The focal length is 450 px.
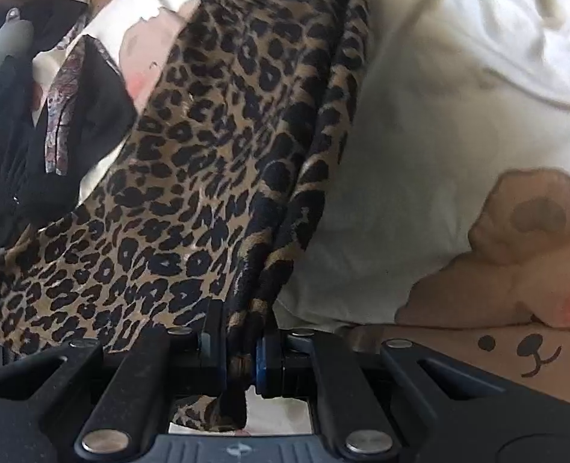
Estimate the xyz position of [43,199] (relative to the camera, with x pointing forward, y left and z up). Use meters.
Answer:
(0.587, 0.354, 0.044)

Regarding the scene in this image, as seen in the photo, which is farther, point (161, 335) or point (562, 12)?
point (562, 12)

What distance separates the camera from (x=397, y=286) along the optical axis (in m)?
0.303

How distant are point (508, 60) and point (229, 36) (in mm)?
215

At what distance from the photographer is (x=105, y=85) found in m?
0.583

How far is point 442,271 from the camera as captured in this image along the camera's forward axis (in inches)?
11.20

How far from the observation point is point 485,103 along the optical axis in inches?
10.80

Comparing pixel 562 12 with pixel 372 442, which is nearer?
pixel 372 442

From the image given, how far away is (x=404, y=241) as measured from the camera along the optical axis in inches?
11.96

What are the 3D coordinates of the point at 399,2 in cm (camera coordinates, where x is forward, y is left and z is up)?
(31.5, -9.5, 18.0)

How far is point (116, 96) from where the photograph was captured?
560 millimetres

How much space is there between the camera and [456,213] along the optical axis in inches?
11.17

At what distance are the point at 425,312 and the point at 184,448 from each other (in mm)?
253

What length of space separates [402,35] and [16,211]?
64.6 cm

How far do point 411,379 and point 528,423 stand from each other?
24 millimetres

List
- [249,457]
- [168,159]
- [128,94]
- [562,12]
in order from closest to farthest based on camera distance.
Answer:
[249,457] → [562,12] → [168,159] → [128,94]

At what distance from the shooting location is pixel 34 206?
59.8cm
